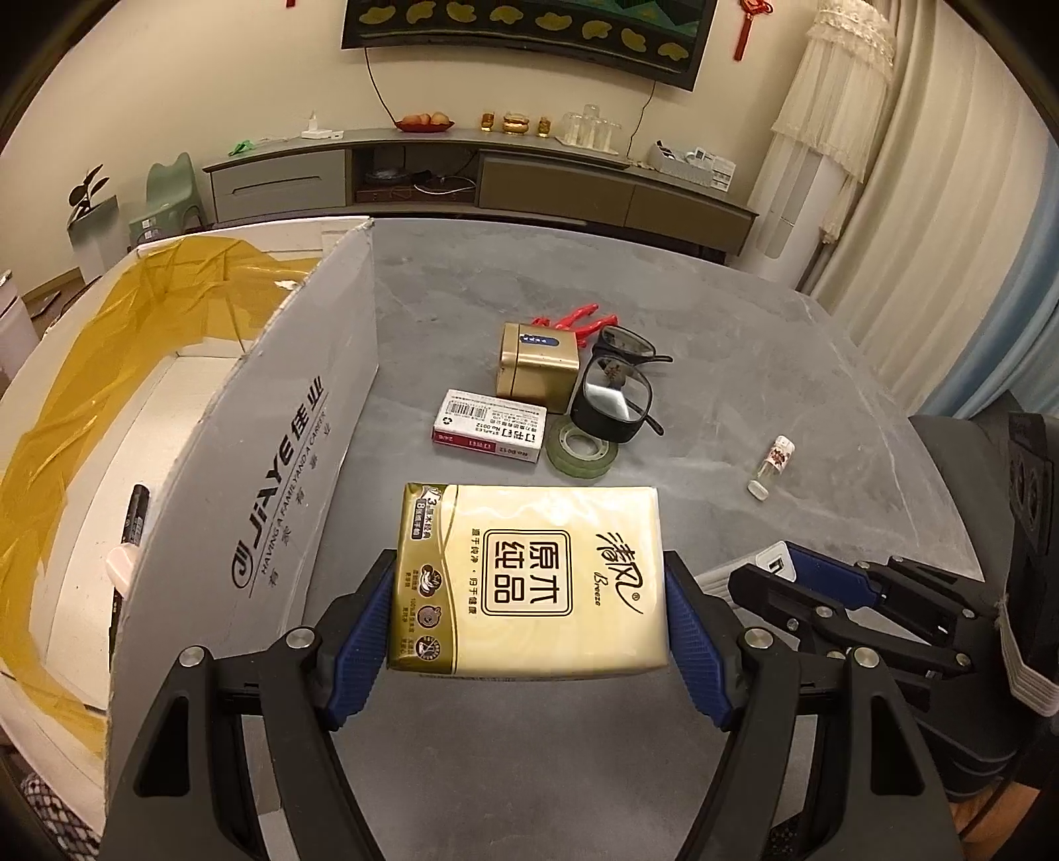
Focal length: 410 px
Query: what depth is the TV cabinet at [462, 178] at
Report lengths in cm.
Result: 137.5 cm.
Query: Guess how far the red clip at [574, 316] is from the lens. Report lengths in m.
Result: 0.354 m.
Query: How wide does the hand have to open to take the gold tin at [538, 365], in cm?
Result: 5.2 cm.
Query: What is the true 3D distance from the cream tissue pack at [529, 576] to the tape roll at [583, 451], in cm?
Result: 17.2 cm.
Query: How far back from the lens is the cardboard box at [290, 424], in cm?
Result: 15.1 cm.
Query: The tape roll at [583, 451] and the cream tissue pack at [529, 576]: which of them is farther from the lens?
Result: The tape roll.
